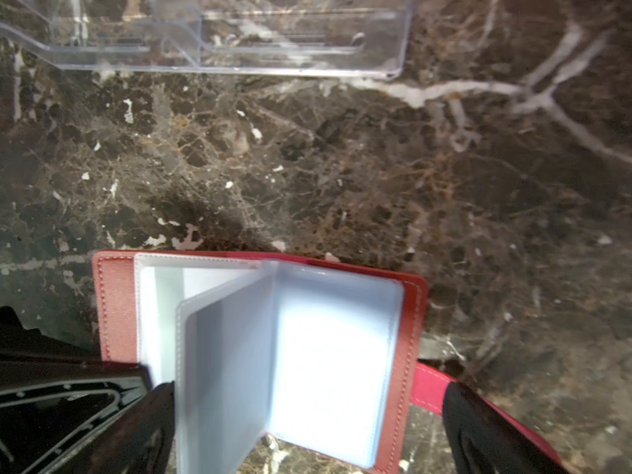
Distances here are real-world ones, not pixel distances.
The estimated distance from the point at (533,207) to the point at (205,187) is 15.5 centimetres.
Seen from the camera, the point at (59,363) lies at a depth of 11.9 centimetres.
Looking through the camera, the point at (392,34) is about 11.6 centimetres away.
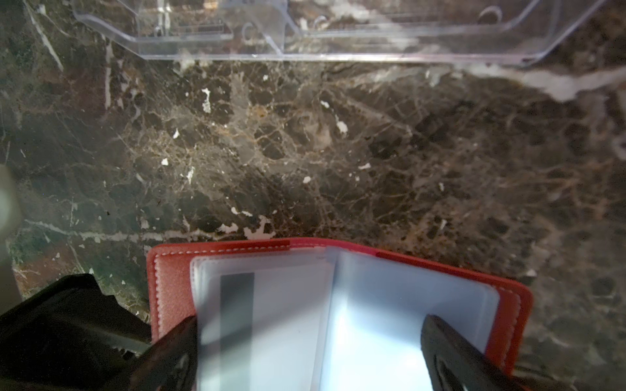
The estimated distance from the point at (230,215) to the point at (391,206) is 9.0 centimetres.
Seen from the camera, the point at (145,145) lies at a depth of 14.7 centimetres.
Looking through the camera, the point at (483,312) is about 8.5 centimetres away.
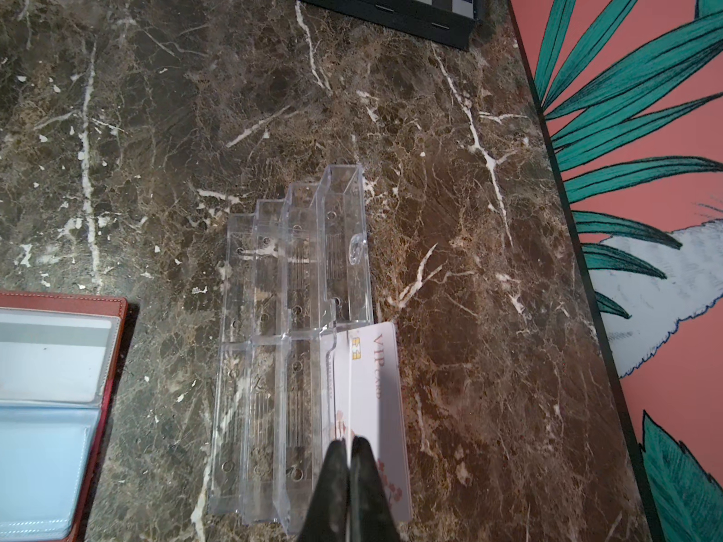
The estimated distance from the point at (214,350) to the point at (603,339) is 39.5 centimetres.
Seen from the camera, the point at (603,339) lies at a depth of 34.3 centimetres.
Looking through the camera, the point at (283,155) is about 31.2 centimetres away.
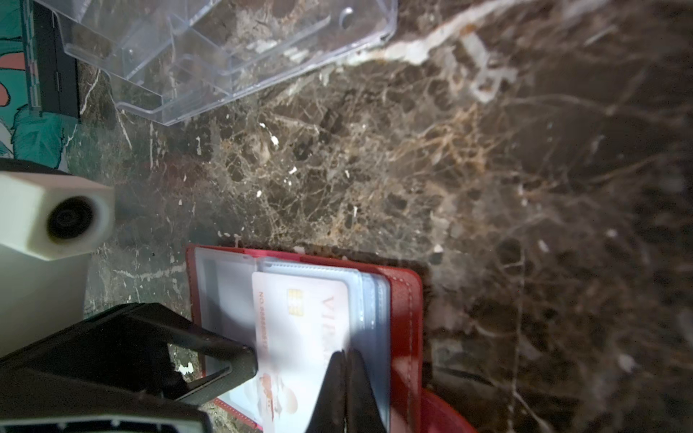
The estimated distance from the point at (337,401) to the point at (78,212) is 14.4 centimetres.
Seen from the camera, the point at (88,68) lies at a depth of 31.6 centimetres.
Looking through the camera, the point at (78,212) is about 11.6 centimetres away.
